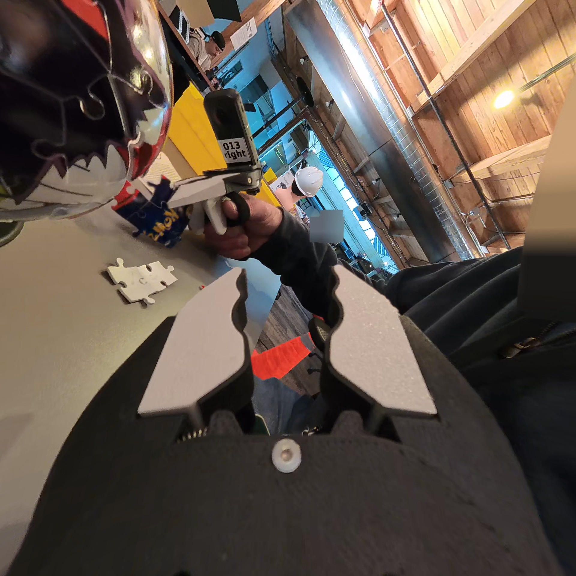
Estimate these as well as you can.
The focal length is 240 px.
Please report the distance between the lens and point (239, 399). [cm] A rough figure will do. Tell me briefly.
Point (239, 399) sits 7 cm from the camera.
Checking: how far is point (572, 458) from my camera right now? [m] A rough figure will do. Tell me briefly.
The estimated depth of point (572, 458) from the camera is 0.16 m.
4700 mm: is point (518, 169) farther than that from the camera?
no
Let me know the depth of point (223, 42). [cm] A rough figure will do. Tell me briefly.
From the lens, point (223, 42) is about 293 cm away.
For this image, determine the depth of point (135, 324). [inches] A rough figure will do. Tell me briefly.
Point (135, 324) sits 6 in from the camera.
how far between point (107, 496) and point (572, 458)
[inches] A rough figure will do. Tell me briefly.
Taking depth into account, point (107, 496) and point (572, 458) are 10 in apart.
